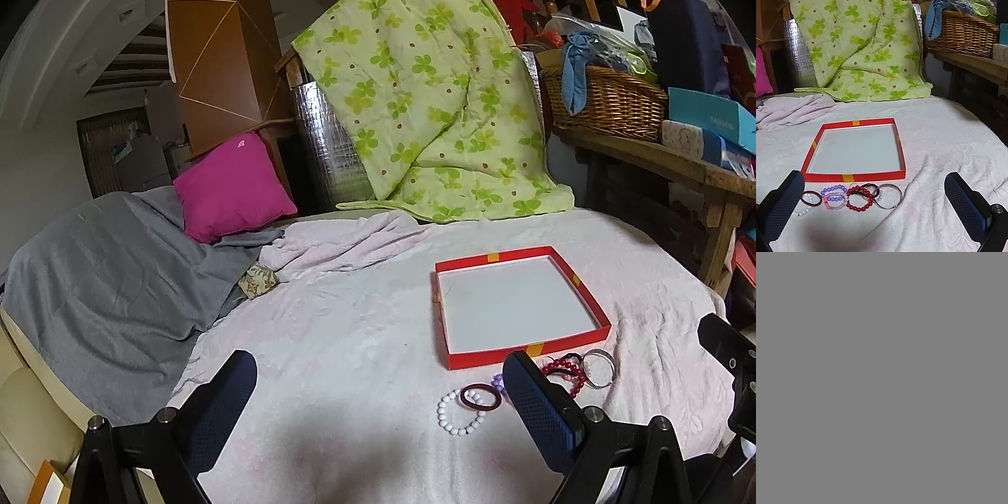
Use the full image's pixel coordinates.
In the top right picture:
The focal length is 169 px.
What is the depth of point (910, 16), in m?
0.94
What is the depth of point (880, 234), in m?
0.27
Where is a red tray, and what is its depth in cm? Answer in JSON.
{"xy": [854, 177], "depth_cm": 38.6}
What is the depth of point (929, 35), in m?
0.70
